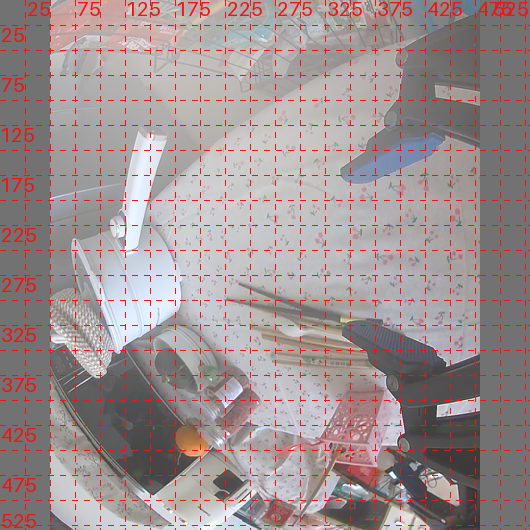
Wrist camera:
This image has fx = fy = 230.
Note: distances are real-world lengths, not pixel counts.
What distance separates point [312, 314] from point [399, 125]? Approx. 25.7 cm.
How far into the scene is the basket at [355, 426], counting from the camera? Approx. 23.6 cm.
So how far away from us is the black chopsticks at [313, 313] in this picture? Approx. 29.2 cm.
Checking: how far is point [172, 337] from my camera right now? Approx. 44.1 cm.
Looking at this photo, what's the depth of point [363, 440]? Approx. 20.6 cm.
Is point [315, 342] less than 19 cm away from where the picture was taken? Nope.
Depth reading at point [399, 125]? Approx. 6.2 cm.
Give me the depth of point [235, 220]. Approx. 32.2 cm.
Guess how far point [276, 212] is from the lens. Approx. 28.0 cm.
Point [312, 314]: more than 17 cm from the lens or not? Yep.
